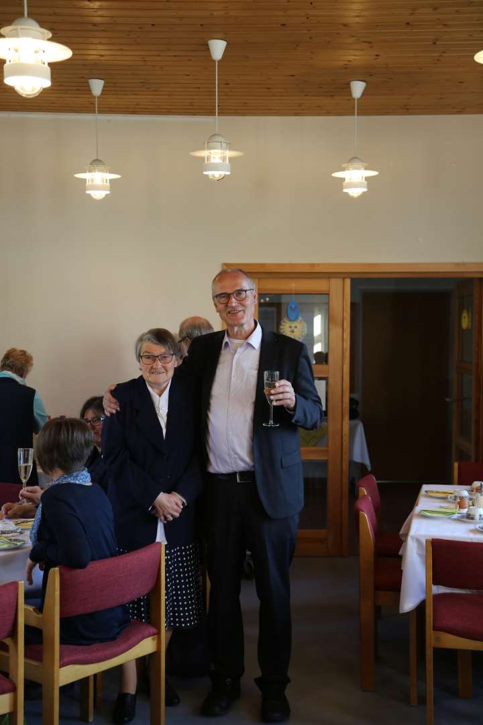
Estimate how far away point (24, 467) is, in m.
3.676
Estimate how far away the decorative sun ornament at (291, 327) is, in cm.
649.2
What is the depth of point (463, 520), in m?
3.990
